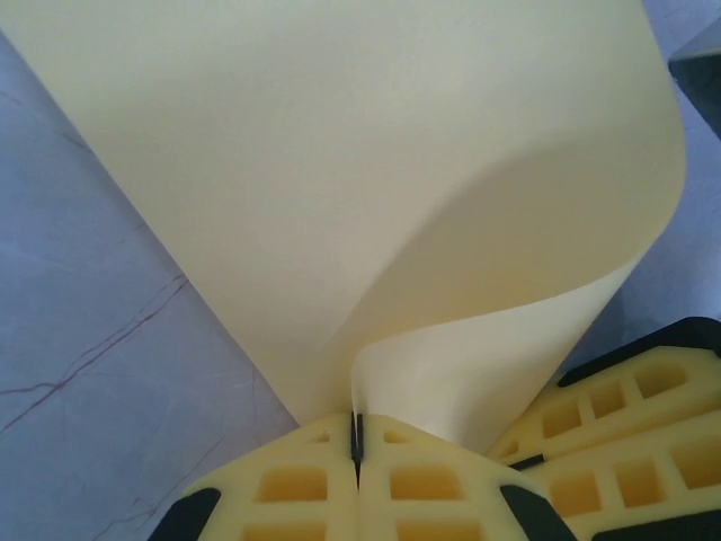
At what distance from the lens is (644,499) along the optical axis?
0.260ft

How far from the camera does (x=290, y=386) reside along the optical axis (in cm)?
8.6

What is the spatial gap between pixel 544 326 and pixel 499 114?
0.05 m

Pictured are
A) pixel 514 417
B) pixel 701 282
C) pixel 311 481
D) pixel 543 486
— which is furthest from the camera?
pixel 701 282

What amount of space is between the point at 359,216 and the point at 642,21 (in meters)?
0.09

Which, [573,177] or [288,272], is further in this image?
[573,177]

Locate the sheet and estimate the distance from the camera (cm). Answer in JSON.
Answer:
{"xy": [372, 169], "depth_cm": 8.4}

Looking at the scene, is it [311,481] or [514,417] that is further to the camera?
[514,417]

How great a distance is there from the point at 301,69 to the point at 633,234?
0.10 meters

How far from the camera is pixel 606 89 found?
0.11 m

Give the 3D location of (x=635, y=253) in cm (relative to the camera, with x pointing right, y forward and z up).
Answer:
(7.9, 12.3, 0.5)

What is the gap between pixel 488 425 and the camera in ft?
0.36

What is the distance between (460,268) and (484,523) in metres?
0.05

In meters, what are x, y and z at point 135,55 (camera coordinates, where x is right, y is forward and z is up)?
(-0.032, 0.064, 0.032)

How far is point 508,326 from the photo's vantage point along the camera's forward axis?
0.10 meters

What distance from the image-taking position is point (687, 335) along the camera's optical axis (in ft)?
0.33

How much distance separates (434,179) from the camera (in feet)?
0.30

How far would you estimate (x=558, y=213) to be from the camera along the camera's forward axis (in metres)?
0.11
